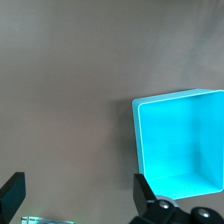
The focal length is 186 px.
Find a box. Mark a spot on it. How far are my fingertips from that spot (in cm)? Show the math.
Where the fingertips would meet: at (81, 177), depth: about 16.4 cm
Box: at (180, 140), depth: about 62.7 cm
Forward = object depth - fingertip depth = 62.7 - 16.4 = 46.3 cm
Right of the fingertips: about 30.9 cm
Down from the fingertips: about 4.4 cm
Distance = sqrt(forward^2 + right^2 + down^2) = sqrt(46.3^2 + 30.9^2 + 4.4^2) = 55.8 cm
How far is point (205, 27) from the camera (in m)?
0.541
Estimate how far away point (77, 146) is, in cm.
61.2
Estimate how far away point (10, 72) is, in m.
0.543
